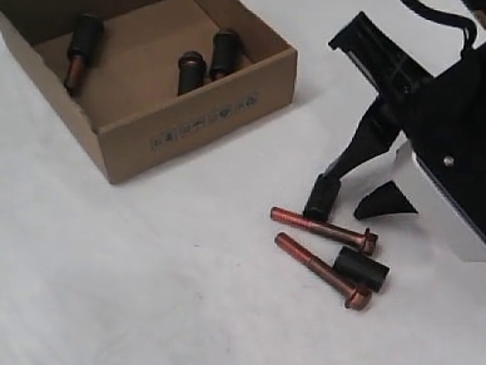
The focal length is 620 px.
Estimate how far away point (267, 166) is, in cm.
44.1
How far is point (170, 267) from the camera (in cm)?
39.0
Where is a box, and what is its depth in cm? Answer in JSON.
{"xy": [201, 117], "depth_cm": 41.3}
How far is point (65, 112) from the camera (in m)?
0.407
